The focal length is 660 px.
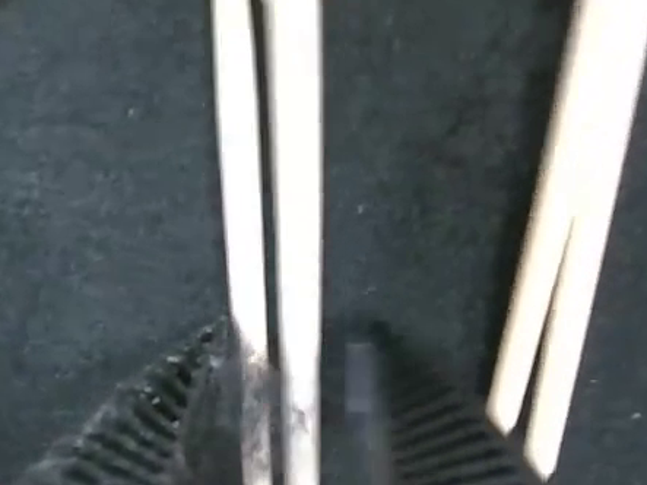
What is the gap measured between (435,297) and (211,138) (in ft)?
0.165

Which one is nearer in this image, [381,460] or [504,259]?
[381,460]

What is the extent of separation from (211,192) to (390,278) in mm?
36

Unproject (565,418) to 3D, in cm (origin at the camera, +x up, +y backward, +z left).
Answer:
(-3.6, -13.6, -4.9)

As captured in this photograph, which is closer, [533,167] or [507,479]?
[507,479]

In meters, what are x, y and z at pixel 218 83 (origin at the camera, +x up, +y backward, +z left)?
(0.026, -0.107, 0.017)

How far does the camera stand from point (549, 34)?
108 mm

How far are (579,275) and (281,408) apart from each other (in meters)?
0.060

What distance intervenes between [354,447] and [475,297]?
1.56 inches

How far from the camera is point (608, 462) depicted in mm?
142

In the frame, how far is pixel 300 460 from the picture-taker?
0.129 metres

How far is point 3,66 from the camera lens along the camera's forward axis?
0.342ft

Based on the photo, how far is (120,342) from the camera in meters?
0.125

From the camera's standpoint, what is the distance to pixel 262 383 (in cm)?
12.3

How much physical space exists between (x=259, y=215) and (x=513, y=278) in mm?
48

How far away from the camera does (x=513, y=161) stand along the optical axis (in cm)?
11.6

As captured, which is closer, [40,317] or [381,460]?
[381,460]

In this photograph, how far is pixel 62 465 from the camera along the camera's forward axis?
0.089 meters

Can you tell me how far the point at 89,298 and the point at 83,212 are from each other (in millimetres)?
17

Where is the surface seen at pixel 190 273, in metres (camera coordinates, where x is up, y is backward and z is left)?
(-0.006, -0.120, 0.024)

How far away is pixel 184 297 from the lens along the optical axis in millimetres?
122
